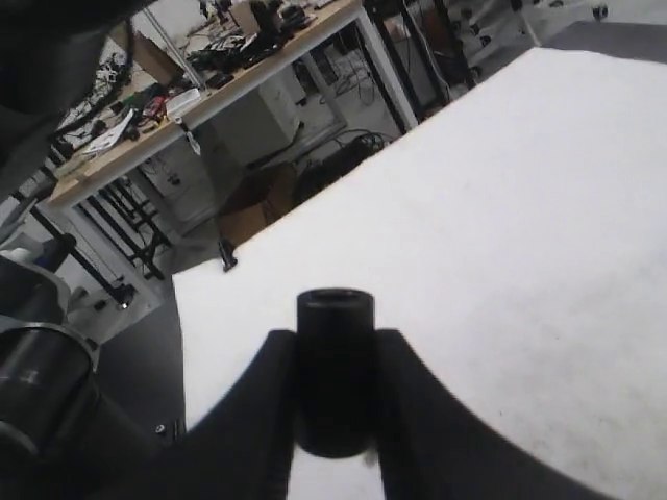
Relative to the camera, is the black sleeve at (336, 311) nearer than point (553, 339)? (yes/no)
Yes

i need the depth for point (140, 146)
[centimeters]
Looks like 164.4 centimeters.

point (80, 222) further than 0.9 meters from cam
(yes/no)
Yes

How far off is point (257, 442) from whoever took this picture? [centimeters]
Somewhere near 7.3 centimeters.

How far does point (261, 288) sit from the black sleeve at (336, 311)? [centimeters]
roughly 50.7 centimeters

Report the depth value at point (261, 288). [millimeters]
Maybe 603 millimeters.

